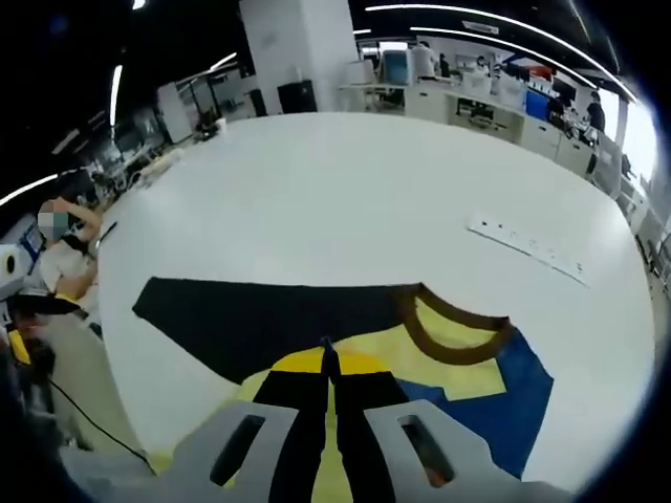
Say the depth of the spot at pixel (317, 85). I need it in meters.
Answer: 2.027m
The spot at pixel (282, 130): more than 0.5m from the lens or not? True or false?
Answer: true
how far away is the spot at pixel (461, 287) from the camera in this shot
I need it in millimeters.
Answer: 240mm
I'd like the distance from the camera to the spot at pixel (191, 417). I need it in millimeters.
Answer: 170mm
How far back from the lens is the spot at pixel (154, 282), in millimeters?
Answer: 328mm
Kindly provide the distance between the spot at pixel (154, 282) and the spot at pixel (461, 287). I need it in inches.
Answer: 20.2in
